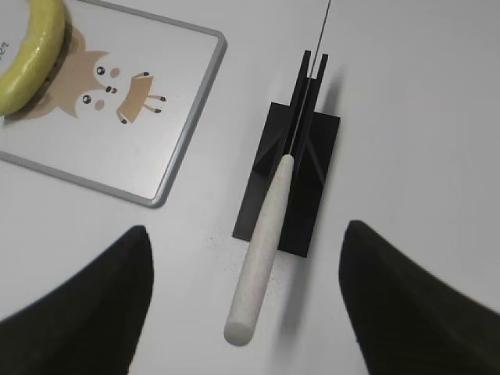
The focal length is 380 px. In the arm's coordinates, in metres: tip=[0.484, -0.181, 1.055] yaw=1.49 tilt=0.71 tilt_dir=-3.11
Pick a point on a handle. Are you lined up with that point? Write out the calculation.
Handle: at (255, 271)
Where the gripper would land if lowered vertically: (263, 268)
Offset right in the image ≈ -0.005 m
Offset up in the image ≈ -0.001 m
Image right, in the arm's axes = (cos(yaw), sin(yaw)) = (cos(1.49), sin(1.49)) = (0.081, 0.997)
Image up, in the arm's axes = (-sin(yaw), cos(yaw)) = (-0.997, 0.081)
Move = offset right × image right + offset up × image up = -0.005 × (0.081, 0.997) + (-0.001) × (-0.997, 0.081) = (0.001, -0.005) m
New position = tip + move = (0.484, -0.181) + (0.001, -0.005) = (0.485, -0.186) m
Length of the move = √(0.001² + (-0.005)²) = 0.005 m
Lined up (within 0.02 m)? 0.005 < 0.02, so yes
